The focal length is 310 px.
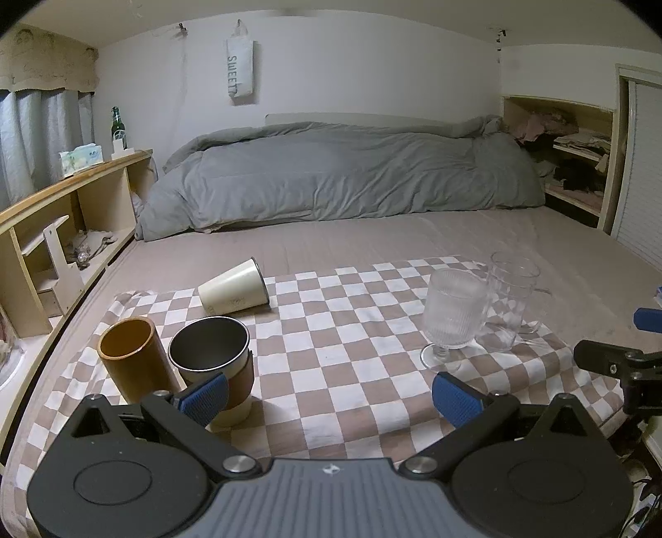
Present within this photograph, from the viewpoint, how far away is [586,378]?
375 millimetres

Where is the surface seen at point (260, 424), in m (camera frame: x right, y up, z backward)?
(-0.079, -0.137, -0.321)

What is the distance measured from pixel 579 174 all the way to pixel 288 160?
154.1cm

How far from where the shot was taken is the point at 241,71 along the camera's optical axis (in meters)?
1.004

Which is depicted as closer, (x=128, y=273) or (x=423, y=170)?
(x=128, y=273)

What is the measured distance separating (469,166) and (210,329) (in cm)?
142.7

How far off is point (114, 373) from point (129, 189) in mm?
1029

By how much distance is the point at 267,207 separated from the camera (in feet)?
3.449

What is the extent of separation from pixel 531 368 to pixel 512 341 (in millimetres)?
52

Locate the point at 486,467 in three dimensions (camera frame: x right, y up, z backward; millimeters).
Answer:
(34, -36, -54)

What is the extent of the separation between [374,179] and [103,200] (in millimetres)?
1101

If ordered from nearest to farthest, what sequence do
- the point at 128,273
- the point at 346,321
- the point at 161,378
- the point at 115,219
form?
the point at 161,378
the point at 346,321
the point at 128,273
the point at 115,219

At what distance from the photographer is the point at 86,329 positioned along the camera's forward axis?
0.519m

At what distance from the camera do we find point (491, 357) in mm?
397

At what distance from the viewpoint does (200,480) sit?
0.052 m

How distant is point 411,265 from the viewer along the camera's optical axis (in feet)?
2.075

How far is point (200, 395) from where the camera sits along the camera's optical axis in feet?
0.361

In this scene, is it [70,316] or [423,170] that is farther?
[423,170]

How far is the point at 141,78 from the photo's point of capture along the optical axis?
945mm

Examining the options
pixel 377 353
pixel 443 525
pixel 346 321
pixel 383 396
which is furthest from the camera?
pixel 346 321

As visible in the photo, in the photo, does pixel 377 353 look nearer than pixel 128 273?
Yes

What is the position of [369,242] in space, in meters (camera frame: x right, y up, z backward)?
(0.124, 0.190, -0.955)

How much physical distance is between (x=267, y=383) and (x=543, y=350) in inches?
16.44
